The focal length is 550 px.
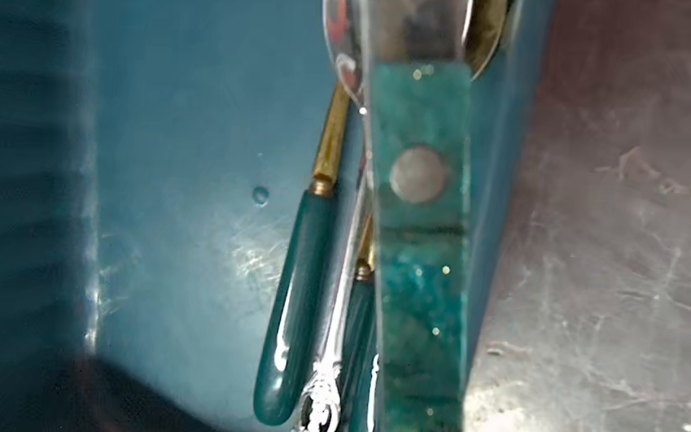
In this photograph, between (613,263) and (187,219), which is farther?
(187,219)

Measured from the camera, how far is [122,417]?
0.23 m

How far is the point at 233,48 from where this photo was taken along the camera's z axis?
0.626ft

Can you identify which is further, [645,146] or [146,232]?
[146,232]

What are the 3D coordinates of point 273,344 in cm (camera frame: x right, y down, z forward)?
(-2.4, 4.3, 19.4)

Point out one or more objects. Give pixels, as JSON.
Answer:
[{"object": "teal-handled spoon", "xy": [421, 302]}]

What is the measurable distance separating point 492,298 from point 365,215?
0.165ft

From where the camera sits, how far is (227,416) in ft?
0.72

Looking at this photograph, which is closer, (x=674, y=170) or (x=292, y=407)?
(x=674, y=170)

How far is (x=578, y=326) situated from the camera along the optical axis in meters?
0.17

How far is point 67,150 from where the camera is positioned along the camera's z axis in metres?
0.21

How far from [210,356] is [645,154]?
0.17 metres

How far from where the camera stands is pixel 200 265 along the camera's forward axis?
21.0 cm

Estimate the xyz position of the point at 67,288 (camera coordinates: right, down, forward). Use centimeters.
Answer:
(-10.2, 2.7, 22.1)

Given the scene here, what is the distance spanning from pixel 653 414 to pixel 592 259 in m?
0.06

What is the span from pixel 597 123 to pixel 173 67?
139mm

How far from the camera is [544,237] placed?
171 mm

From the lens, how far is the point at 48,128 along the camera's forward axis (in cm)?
20.5
